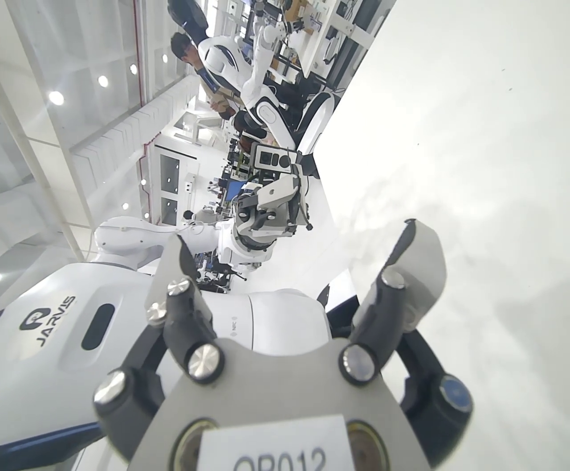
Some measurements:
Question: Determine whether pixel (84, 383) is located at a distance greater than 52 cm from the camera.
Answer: No

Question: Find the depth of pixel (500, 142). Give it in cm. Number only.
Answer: 19.0

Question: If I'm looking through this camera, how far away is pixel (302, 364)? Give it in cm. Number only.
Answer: 5.7

